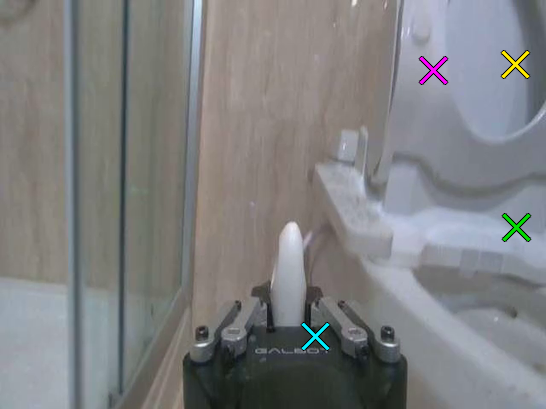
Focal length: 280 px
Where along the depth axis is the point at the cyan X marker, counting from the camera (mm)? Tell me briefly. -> 129 mm from the camera.
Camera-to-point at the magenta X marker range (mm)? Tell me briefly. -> That's 485 mm.
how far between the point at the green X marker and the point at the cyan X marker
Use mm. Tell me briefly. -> Best guess: 607 mm.
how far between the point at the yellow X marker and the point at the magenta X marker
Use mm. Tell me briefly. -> approx 222 mm
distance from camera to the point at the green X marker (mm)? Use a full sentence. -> The point at the green X marker sits about 536 mm away.
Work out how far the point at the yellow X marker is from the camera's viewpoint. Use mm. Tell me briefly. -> It's about 557 mm away.
